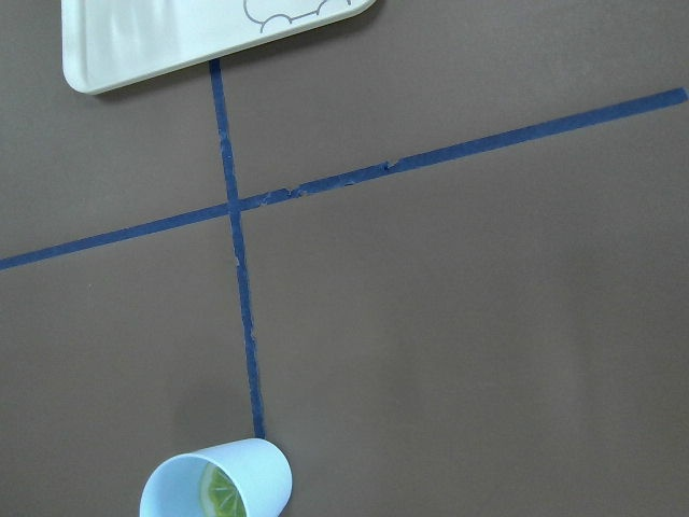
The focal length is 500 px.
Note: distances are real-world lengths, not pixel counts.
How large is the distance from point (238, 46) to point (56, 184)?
21.7cm

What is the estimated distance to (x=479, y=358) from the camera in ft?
1.092

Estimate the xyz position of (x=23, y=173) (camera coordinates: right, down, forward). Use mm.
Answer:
(-310, -80, 477)

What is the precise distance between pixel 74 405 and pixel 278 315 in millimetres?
210

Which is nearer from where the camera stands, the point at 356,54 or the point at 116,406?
the point at 356,54

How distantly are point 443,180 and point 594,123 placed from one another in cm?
10.3

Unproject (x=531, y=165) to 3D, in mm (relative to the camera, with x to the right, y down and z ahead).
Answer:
(124, -61, 334)

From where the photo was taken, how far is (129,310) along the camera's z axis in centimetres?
42.4

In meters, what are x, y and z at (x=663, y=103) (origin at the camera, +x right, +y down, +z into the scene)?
(0.201, -0.097, 0.313)

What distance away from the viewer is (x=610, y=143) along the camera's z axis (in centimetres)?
32.0

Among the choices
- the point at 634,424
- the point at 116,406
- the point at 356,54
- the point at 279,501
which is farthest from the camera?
the point at 116,406

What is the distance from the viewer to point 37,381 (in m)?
0.449

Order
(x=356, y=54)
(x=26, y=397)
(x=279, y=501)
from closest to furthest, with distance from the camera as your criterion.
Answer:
(x=279, y=501) → (x=356, y=54) → (x=26, y=397)

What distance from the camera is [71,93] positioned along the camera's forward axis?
1.537 feet

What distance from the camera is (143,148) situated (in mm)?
436

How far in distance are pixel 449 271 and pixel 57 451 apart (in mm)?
373

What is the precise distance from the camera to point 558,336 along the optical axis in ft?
1.048

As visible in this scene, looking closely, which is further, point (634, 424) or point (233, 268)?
point (233, 268)

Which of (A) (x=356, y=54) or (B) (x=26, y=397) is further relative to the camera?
(B) (x=26, y=397)

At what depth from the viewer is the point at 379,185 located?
0.365 metres

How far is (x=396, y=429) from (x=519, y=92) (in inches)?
9.73

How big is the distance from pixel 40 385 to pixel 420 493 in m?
0.346

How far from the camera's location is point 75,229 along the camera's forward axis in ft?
1.478
